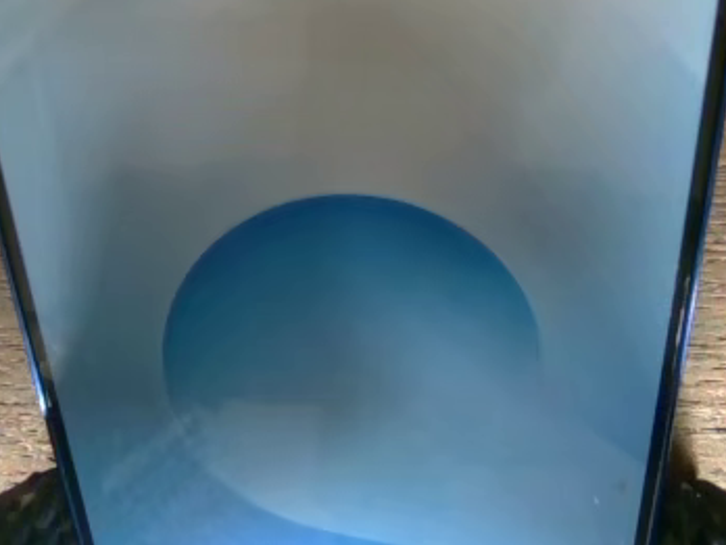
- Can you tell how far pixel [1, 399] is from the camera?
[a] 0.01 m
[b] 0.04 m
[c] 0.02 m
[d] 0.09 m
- [d]
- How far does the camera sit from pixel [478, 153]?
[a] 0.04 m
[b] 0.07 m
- [b]
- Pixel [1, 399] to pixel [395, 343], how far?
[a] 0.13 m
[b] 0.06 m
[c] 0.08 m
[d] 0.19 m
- [b]
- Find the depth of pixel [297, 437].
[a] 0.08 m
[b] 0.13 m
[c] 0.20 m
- [a]
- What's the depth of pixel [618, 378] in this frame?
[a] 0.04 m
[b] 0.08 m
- [b]
